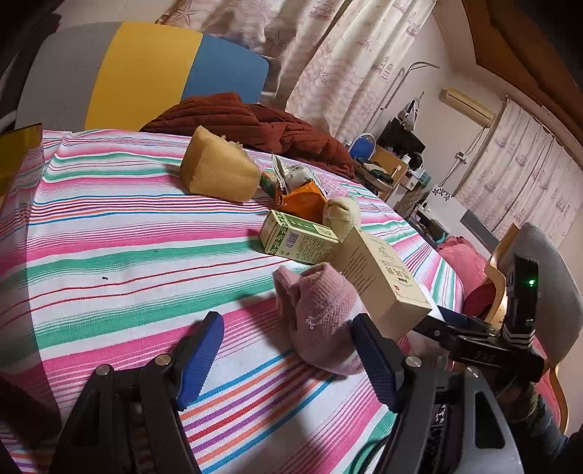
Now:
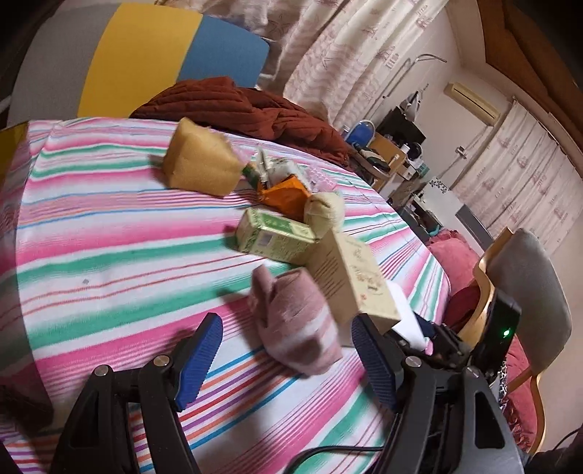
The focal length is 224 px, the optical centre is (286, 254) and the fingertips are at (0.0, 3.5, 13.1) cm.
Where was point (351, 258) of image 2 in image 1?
[378, 254]
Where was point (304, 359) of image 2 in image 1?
[339, 359]
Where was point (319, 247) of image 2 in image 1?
[343, 246]
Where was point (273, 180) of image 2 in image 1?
[290, 186]
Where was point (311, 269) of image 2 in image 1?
[337, 269]
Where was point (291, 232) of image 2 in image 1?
[316, 232]
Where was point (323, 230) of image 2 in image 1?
[344, 232]
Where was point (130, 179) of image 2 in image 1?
[147, 185]
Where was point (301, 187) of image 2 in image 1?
[319, 191]
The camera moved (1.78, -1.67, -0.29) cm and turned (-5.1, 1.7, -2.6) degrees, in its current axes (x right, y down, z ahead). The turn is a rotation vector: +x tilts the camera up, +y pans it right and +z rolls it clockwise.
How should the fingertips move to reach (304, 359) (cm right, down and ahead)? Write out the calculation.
Match in image 1: (339, 359)
Lens distortion: too large to triangulate
Depth by eye ≈ 12.6 cm
Right of the camera ≈ 1.1 cm
Down from the camera ≈ 6.5 cm
Offset = (right, down, depth) − fingertips = (1.1, 6.5, 12.6) − (0.0, 3.5, 13.1) = (1.1, 3.0, -0.5) cm
Would the fingertips close on that exact spot? no
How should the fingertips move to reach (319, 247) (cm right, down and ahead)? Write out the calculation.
Match in image 1: (343, 246)
Lens distortion: too large to triangulate
Depth by eye ≈ 21.2 cm
Right of the camera = (x − centre x) × depth ÷ focal length = (319 − 286) × 21.2 ÷ 224 = 3.1 cm
Down from the camera = (y − centre y) × depth ÷ focal length = (247 − 254) × 21.2 ÷ 224 = -0.7 cm
Offset = (right, down, depth) − fingertips = (3.1, -0.7, 21.2) − (0.0, 3.5, 13.1) = (3.1, -4.2, 8.1) cm
Would the fingertips close on that exact spot? no
